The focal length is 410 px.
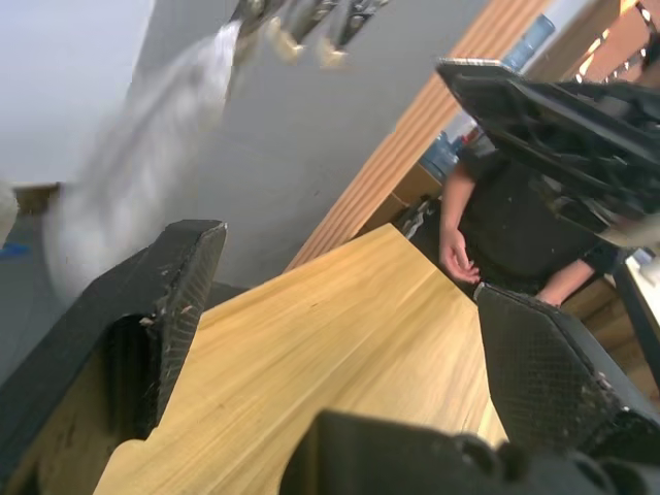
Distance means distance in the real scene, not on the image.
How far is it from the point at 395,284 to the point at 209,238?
0.40 m

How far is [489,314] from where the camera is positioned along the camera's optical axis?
0.336 ft

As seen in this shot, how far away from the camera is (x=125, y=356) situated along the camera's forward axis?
63 millimetres

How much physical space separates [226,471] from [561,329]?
25.4 centimetres

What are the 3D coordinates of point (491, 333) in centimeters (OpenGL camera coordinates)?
(4.0, -2.1, -10.0)

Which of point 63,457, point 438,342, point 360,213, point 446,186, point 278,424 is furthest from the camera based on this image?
point 446,186

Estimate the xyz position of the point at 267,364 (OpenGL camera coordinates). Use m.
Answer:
(-0.051, -0.098, -0.339)

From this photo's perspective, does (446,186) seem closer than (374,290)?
No

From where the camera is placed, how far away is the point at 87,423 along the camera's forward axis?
0.06 metres

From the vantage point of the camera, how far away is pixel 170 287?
6.6 centimetres

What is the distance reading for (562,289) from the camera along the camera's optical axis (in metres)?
0.93

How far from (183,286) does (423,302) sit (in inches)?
16.30

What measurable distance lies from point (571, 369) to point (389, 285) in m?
0.40

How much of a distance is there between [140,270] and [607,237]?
18.4cm

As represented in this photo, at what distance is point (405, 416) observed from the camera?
33.6 centimetres

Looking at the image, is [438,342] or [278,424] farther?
[438,342]

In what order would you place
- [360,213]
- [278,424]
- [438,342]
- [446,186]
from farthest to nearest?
[446,186]
[360,213]
[438,342]
[278,424]

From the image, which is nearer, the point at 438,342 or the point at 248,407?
the point at 248,407

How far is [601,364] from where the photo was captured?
0.07m

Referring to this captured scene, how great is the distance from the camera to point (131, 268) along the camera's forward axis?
0.230 ft

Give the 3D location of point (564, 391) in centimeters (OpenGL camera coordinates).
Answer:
(4.2, -2.5, -7.1)

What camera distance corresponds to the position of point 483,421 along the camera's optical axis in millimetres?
355

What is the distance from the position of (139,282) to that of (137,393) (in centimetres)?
1.9
